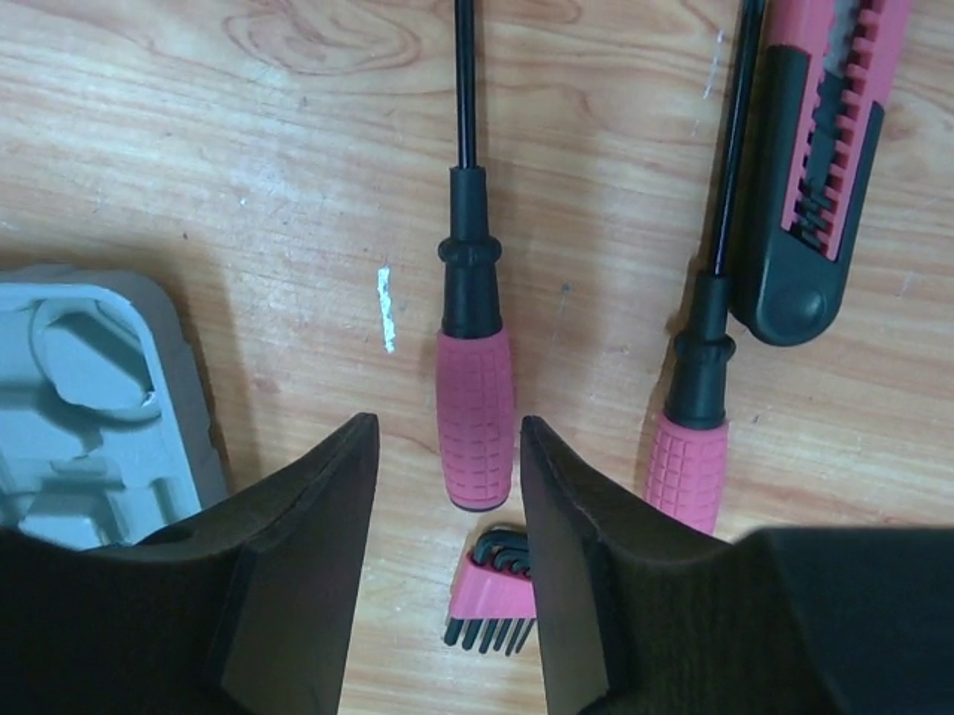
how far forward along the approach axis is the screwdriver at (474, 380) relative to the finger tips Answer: 1.2 centimetres or so.
